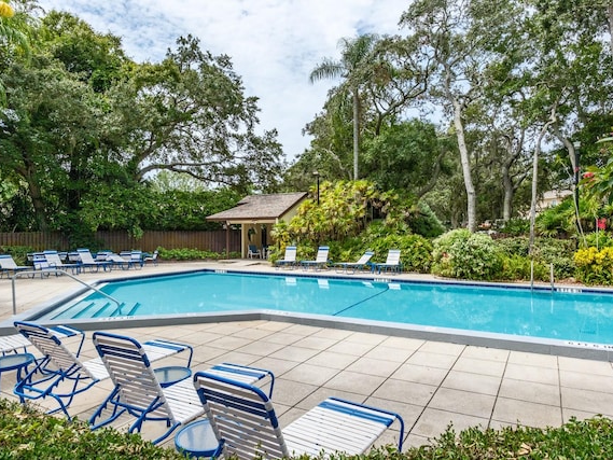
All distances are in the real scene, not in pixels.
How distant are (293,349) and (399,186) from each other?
17304mm

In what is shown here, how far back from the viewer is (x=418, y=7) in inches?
666

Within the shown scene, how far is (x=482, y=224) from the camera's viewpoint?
2839cm

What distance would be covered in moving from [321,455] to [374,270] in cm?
1335

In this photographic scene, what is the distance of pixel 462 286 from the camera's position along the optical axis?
11973 mm

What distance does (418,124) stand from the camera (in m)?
21.0

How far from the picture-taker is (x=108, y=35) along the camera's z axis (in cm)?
2442

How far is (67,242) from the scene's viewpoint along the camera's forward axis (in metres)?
19.2

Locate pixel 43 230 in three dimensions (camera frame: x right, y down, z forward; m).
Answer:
(-11.95, 0.00, 18.76)

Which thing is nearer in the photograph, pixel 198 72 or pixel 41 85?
pixel 41 85

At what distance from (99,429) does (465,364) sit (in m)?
3.82

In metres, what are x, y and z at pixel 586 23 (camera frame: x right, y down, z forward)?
(10.31, -7.61, 14.59)

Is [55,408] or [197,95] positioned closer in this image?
[55,408]

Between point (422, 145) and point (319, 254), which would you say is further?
point (422, 145)

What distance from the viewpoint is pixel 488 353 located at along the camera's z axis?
5.15m

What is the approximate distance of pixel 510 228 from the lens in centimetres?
1870

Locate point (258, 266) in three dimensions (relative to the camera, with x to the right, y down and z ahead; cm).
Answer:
(-211, 160, 1776)

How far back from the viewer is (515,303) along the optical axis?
993 centimetres

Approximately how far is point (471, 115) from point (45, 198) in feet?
72.3

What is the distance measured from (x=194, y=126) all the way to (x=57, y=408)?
21.6 metres

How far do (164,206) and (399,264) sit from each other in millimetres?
13088

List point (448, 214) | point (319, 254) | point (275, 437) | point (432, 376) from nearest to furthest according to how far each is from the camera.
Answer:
point (275, 437)
point (432, 376)
point (319, 254)
point (448, 214)

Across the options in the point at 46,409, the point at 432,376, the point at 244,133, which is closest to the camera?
the point at 46,409
